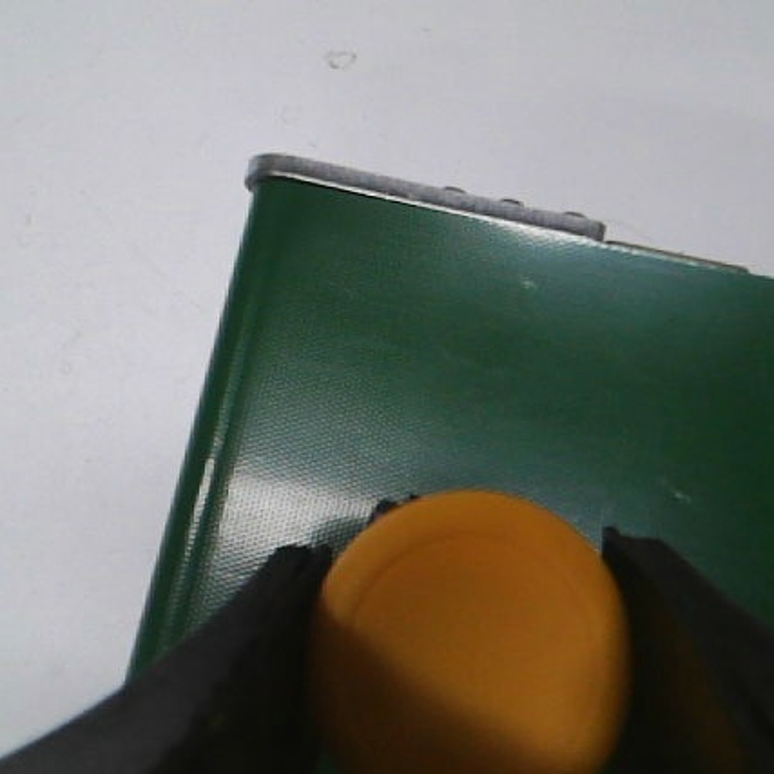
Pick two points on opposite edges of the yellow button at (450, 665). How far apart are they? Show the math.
Physical size ≈ 3.8 cm
Endpoints: (310, 665), (628, 665)
Apparent size = 628 − 310 = 318 px
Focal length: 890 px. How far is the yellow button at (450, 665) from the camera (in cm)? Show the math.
Distance from the camera = focal length × physical size ÷ apparent size = 890 × 3.8 ÷ 318 = 10.6 cm
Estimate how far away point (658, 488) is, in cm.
18.7
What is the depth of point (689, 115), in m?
0.278
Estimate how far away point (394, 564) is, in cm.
10.8
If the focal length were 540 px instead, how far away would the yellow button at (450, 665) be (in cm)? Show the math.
Distance from the camera = focal length × physical size ÷ apparent size = 540 × 3.8 ÷ 318 = 6.5 cm
